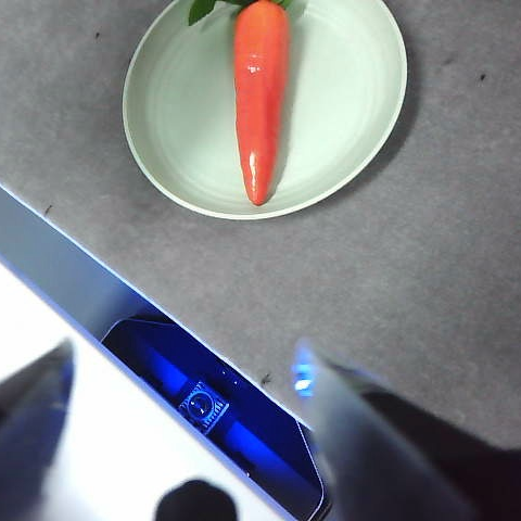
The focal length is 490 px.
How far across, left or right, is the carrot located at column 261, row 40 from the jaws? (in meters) 0.049 meters to the right
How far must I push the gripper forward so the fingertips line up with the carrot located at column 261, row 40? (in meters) Around 0.247 meters
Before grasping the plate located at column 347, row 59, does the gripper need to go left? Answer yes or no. No
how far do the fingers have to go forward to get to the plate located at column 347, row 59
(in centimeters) Around 26.2 centimeters
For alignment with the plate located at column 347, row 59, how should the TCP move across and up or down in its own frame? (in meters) 0.114 meters to the right and 0.079 meters up
